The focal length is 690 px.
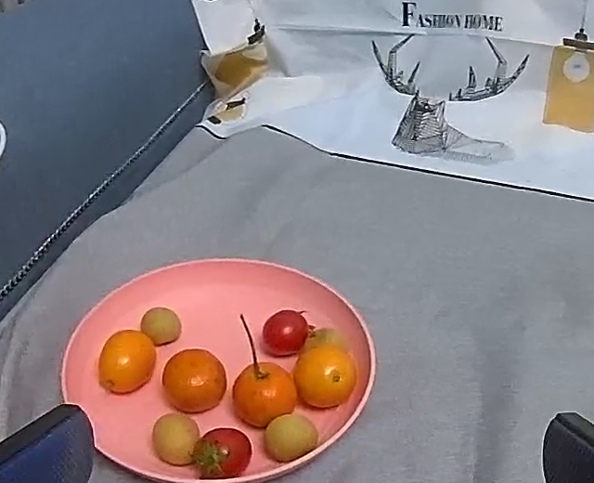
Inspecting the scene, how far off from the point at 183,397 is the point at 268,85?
48.2cm

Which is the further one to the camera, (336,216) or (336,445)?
(336,216)

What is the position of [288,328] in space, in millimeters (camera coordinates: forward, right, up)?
(456, -6, -57)

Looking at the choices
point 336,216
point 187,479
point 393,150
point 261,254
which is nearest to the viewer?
point 187,479

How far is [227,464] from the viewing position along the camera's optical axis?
370 millimetres

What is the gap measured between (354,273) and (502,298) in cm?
11.8

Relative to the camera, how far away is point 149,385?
439mm

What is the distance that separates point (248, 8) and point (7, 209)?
393 mm

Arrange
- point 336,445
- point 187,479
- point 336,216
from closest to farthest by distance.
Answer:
1. point 187,479
2. point 336,445
3. point 336,216

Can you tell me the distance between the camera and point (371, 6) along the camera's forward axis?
77.8cm

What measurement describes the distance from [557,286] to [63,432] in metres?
0.47

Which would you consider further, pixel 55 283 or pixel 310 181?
pixel 310 181

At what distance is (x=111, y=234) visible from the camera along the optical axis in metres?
0.55

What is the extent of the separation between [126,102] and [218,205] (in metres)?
0.13

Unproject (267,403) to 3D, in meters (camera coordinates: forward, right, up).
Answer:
(0.399, -0.017, -0.094)

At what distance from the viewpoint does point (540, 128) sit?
710 mm

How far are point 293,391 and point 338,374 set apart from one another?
2.8cm

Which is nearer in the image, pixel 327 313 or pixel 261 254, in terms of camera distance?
pixel 327 313

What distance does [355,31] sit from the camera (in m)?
0.80

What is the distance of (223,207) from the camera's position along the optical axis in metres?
0.61

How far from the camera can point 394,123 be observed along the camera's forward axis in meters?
0.73

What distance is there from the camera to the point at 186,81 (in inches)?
28.88

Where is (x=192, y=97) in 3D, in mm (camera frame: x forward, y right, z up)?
(750, -115, 158)
